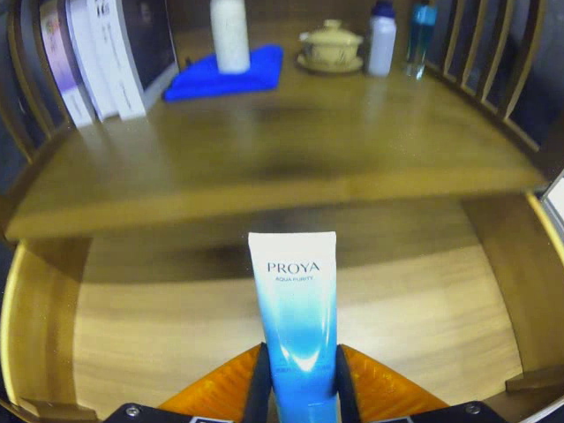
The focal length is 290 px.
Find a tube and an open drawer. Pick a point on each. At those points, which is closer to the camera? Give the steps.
Tube: pixel (296, 322), depth ≈ 12.1 cm
Open drawer: pixel (153, 322), depth ≈ 25.4 cm
Depths: 12.1 < 25.4
Closer to the camera: tube
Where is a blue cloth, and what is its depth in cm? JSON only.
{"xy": [255, 74], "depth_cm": 28.9}
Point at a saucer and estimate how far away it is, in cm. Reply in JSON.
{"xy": [331, 69], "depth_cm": 31.4}
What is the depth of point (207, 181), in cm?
20.6
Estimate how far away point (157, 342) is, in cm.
24.3
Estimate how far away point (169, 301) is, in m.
0.269
